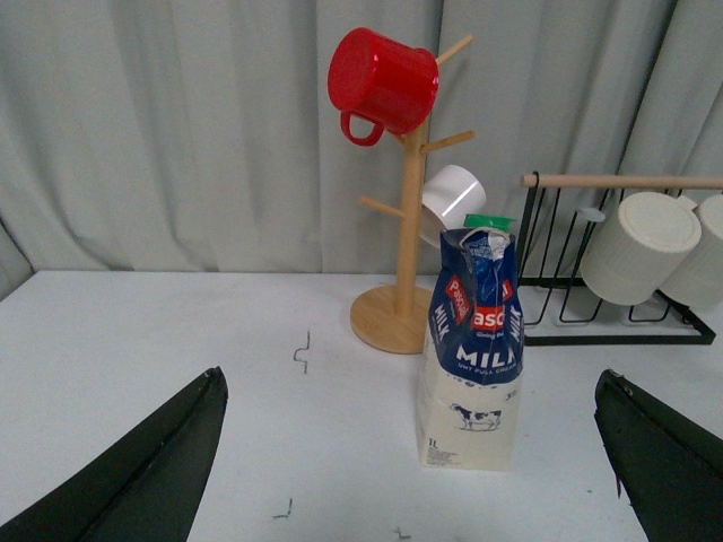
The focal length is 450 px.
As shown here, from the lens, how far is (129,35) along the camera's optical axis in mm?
442

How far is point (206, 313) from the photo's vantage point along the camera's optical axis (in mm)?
553

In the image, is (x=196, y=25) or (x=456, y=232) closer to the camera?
(x=456, y=232)

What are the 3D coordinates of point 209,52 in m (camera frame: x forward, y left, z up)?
(0.446, 0.151, 0.224)

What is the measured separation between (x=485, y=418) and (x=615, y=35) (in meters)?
0.40

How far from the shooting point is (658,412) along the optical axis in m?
0.08

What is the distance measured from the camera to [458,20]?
0.43 meters

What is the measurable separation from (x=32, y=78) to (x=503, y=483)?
0.60 m

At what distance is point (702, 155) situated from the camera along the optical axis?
0.52 metres

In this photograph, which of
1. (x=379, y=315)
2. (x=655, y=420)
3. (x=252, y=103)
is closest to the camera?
(x=655, y=420)

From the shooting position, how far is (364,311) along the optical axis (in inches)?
21.22

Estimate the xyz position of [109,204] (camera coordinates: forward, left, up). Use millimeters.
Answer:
(550, 310, 89)

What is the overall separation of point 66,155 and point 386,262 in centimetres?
41.0

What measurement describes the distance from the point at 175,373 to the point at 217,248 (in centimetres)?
19.3

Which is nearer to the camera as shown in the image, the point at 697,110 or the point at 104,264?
the point at 697,110

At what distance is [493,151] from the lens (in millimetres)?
515

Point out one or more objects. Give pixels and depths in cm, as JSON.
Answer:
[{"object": "milk", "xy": [475, 351], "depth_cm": 29.4}]

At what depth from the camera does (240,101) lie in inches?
18.75
